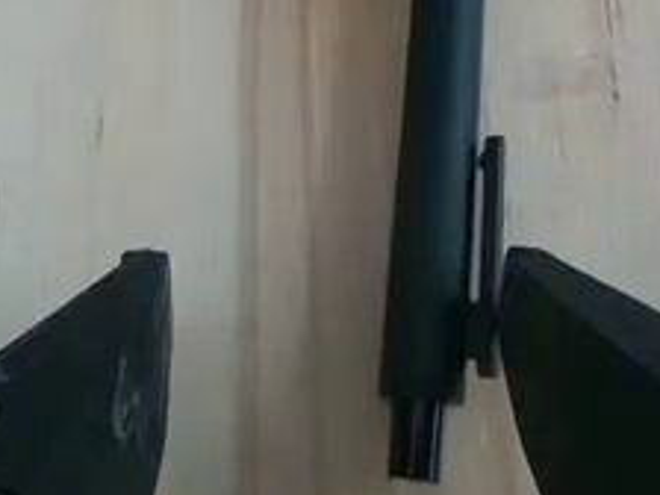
Question: If I drew a straight line from the point at (290, 19) to the point at (346, 89), how long would it be (centimeters)?
Answer: The real-world distance between the point at (290, 19) and the point at (346, 89) is approximately 1.4 cm.

Question: what is distance between the point at (98, 422) and the point at (387, 360)
I need it in centimeters.
Answer: The straight-line distance between the point at (98, 422) and the point at (387, 360) is 5.0 cm.

Question: Depth check: which is nearer the camera, the point at (387, 360) or the point at (98, 422)?
Answer: Checking the point at (387, 360) against the point at (98, 422), the one with less depth is the point at (98, 422).

